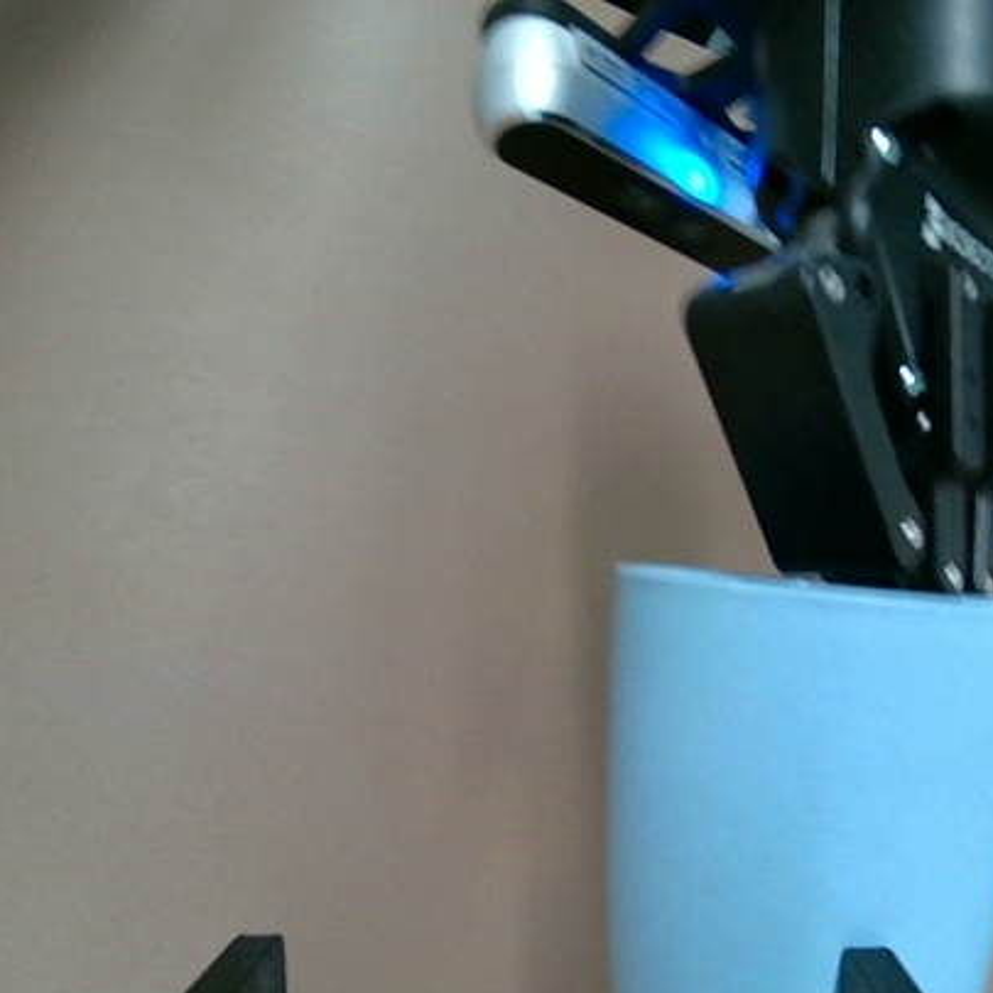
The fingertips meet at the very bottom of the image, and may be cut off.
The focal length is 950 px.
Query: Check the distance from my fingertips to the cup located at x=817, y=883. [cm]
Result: The cup located at x=817, y=883 is 4.7 centimeters away.
